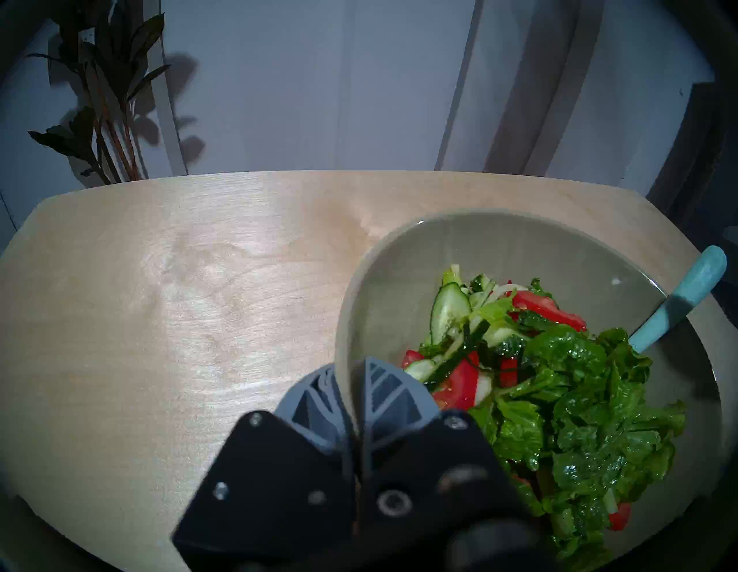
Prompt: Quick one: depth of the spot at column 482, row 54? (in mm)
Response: about 1239 millimetres

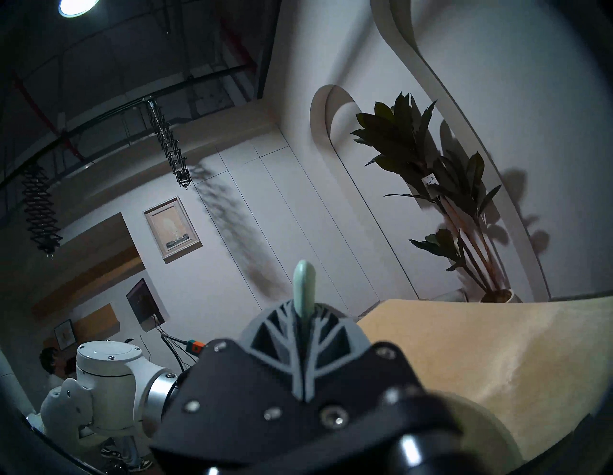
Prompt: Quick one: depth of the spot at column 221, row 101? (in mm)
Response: about 3237 millimetres

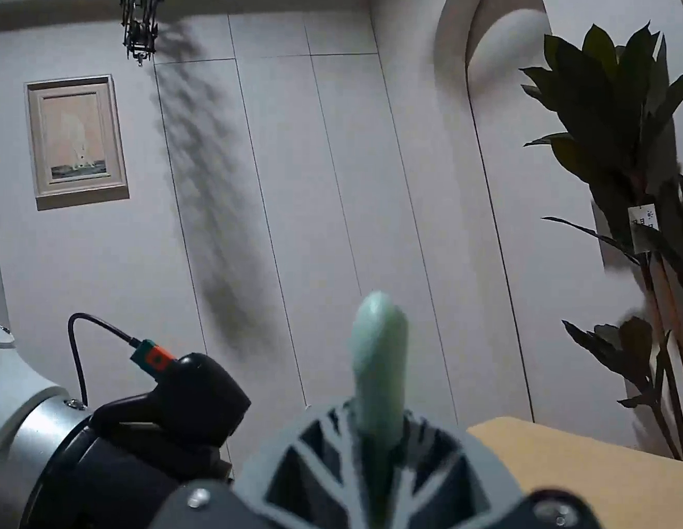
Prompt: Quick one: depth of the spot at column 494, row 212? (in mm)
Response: about 2432 millimetres

